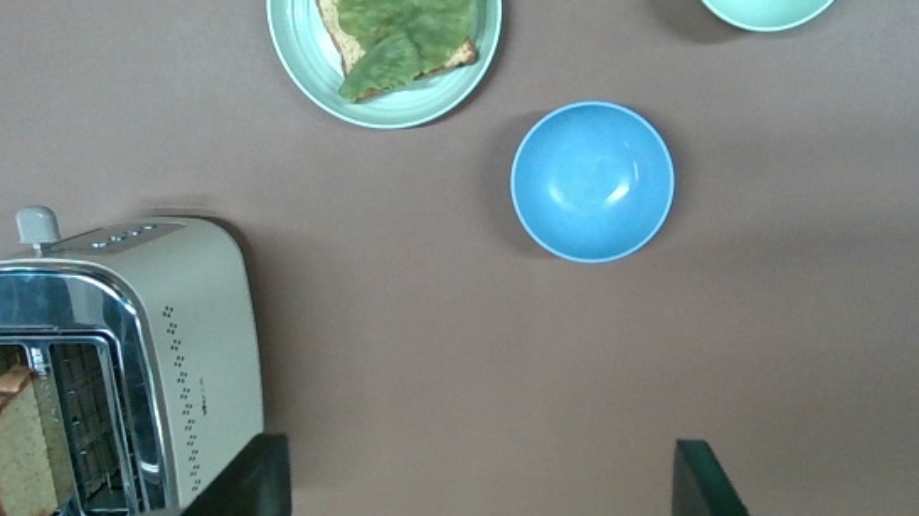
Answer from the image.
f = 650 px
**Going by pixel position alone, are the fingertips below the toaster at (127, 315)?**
Yes.

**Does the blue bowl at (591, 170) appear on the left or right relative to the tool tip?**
Right!

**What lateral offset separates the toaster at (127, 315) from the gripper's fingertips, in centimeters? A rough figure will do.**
Just about 27 cm left.

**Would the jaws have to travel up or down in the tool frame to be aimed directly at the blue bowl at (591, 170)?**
You'd move up.

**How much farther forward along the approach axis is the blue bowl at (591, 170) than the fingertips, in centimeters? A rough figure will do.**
Around 43 cm forward.

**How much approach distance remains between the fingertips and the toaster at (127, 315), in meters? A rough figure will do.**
About 0.29 m along the axis.

